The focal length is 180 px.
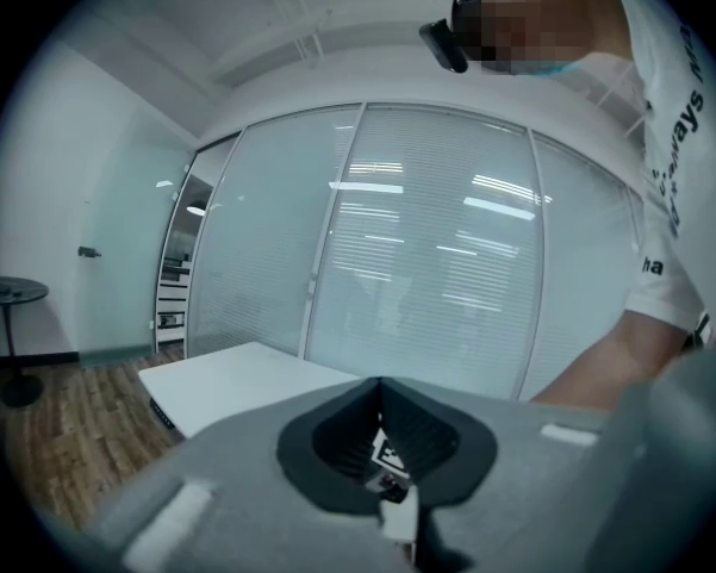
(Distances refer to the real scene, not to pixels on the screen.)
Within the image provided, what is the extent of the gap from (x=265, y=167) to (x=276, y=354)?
3.891 feet

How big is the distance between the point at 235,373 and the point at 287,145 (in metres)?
1.365

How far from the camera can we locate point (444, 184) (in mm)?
753

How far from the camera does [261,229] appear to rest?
0.954 metres

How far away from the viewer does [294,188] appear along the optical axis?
0.938 meters

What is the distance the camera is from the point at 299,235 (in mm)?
884

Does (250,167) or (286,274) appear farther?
(250,167)

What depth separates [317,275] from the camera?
32.43 inches

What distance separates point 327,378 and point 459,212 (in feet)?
3.077

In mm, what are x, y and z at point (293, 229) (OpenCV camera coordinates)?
(-338, -299, 898)

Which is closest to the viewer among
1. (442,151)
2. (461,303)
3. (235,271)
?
(461,303)

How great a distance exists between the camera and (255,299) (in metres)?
0.909

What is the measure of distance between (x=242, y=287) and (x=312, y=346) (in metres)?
0.547

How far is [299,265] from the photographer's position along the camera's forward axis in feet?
2.829

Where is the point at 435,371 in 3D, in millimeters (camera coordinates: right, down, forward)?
(317, 351, 661)

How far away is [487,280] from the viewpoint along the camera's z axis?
665 mm

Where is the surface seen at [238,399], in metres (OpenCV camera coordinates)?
(-0.377, 0.349, 0.452)

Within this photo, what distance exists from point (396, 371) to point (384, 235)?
592mm

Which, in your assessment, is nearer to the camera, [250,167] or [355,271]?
[355,271]

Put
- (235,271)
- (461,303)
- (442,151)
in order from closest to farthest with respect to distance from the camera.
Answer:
(461,303) < (442,151) < (235,271)

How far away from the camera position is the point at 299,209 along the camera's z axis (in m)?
0.908

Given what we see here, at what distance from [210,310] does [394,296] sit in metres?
1.152

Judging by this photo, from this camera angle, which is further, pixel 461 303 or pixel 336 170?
pixel 336 170
